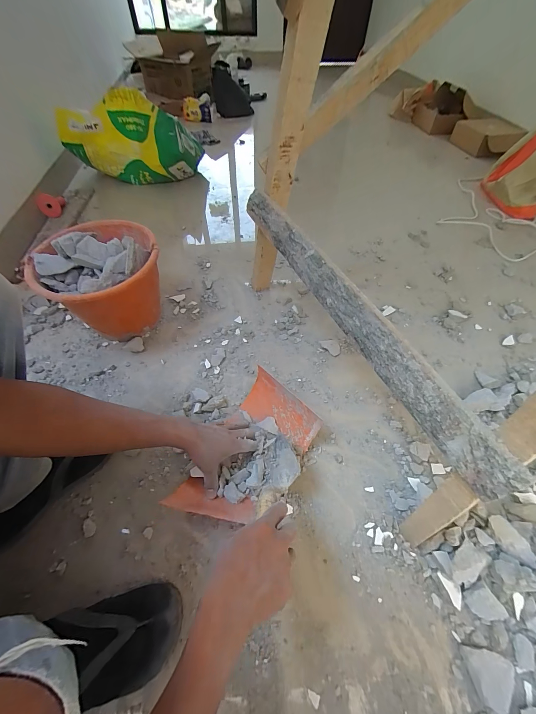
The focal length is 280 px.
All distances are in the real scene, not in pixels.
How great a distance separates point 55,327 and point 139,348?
26.3 centimetres

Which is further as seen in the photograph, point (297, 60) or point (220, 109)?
point (220, 109)

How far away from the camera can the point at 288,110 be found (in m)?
0.515

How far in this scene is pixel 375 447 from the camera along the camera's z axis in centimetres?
59.7

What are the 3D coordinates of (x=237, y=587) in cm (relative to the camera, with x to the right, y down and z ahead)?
(-3.2, 24.1, 29.7)

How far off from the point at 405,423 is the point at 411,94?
2066mm

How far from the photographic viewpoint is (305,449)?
57.5cm

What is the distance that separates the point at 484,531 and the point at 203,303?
809mm

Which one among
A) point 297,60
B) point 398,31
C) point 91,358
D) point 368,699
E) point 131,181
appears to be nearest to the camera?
point 368,699

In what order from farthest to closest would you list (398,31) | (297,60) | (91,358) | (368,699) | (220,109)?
(220,109), (91,358), (398,31), (297,60), (368,699)

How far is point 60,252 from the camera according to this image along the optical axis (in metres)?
0.609

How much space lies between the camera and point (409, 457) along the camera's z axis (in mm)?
579

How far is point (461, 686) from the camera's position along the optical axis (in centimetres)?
39.4

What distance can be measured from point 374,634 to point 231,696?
21.7cm

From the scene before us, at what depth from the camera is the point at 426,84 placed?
5.530 feet

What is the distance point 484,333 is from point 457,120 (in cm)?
157.3

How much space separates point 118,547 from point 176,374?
0.354 metres

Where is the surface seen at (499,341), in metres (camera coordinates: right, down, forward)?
(0.622, -0.041, 0.763)

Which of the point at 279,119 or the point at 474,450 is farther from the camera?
the point at 279,119

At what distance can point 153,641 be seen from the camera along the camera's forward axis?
1.307ft

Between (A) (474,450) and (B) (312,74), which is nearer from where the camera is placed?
(A) (474,450)

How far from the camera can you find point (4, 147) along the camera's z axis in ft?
3.292

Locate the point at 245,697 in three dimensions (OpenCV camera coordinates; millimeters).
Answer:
(-31, 464, 388)
